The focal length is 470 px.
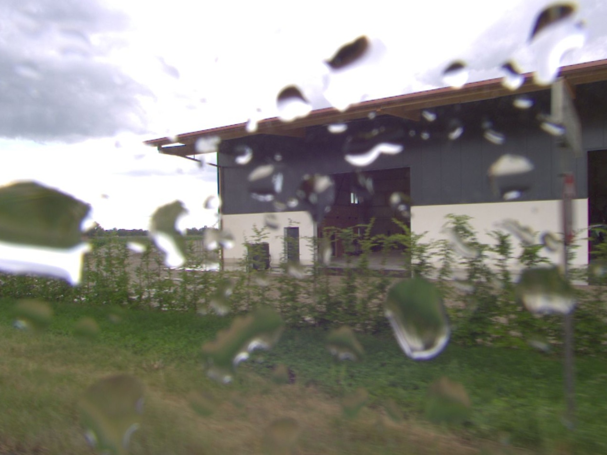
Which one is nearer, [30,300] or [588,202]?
[30,300]

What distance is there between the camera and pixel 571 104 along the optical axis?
3.62 meters

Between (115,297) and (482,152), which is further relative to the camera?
(482,152)

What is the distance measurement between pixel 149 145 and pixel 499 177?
19071 mm

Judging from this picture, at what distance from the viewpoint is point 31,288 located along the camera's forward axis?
532 inches

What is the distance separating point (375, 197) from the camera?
161 ft

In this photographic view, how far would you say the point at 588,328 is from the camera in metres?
5.61

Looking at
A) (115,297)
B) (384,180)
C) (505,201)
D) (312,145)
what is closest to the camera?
(115,297)

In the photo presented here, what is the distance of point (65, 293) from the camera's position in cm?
1266

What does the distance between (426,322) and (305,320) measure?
2364 millimetres

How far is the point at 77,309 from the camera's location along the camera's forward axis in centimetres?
1111

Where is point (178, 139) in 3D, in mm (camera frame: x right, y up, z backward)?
(-6854, 4657, -26335)

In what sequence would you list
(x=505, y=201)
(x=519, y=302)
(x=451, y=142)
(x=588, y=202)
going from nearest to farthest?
(x=519, y=302)
(x=588, y=202)
(x=505, y=201)
(x=451, y=142)

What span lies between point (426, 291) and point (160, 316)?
5599 mm

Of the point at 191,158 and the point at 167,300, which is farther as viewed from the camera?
the point at 191,158

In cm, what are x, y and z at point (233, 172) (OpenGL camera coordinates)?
(-450, 342, -3100)

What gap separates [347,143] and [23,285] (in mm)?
17605

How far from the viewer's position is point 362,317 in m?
7.67

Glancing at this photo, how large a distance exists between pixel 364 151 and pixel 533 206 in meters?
9.04

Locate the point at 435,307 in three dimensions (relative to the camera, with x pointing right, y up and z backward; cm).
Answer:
(196, -113, -687)

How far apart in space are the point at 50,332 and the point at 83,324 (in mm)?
601

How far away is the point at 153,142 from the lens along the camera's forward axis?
27.6m

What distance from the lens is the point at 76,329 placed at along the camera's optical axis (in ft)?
31.5
